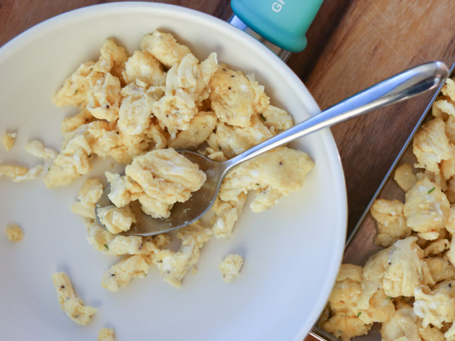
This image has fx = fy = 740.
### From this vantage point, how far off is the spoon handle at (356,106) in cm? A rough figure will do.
Roughly 34 centimetres.

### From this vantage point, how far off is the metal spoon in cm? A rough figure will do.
Roughly 35 centimetres.

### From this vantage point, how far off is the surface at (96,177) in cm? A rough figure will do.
Roughly 39 centimetres.

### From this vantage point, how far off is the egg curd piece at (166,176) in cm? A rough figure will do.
Roughly 37 centimetres.

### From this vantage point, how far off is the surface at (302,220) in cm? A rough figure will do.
Roughly 38 centimetres.

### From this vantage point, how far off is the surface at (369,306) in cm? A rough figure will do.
Roughly 38 centimetres.

